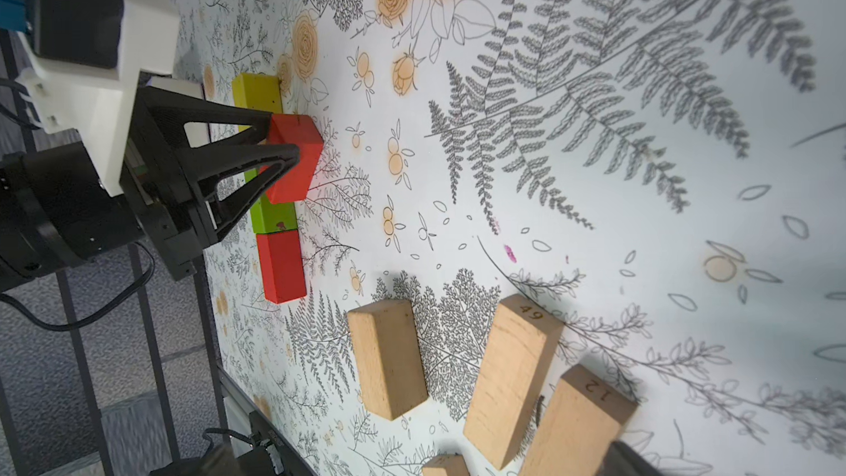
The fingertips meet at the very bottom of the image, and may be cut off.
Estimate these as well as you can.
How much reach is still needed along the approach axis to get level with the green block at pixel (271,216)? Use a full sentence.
To be level with the green block at pixel (271,216), the gripper must still advance 23.3 centimetres.
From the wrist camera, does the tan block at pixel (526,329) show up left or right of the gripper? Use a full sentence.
Measured against the claw, the tan block at pixel (526,329) lies right.
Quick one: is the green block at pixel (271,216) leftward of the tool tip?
Yes.
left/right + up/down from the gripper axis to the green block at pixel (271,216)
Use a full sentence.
The in-plane displacement from the gripper axis to the green block at pixel (271,216) amounts to 12.5 centimetres left and 3.0 centimetres down.
